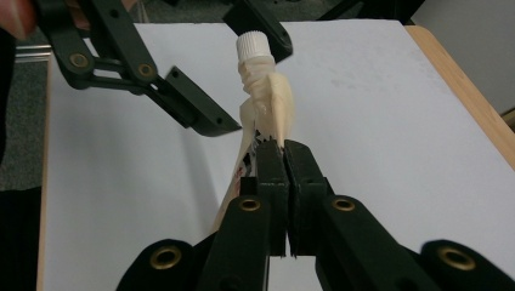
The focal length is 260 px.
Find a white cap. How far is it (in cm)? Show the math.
Position in the image: (253, 46)
Opposite edges: (236, 48), (268, 43)
Size in the image = sqrt((268 - 236)^2 + (48 - 43)^2) = 32 px
Actual size: about 1.4 cm
Depth = focal length * actual size / size in the image = 260 * 1.4 / 32 = 11.4 cm
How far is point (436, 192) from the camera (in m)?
0.288
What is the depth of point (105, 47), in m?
0.121
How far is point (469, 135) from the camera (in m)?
0.341
